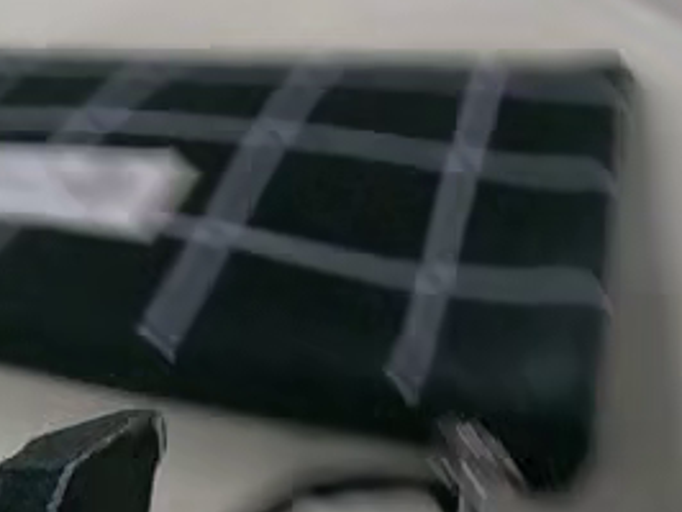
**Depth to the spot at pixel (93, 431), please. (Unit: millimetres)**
Roughly 90 mm.

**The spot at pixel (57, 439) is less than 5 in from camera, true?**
yes

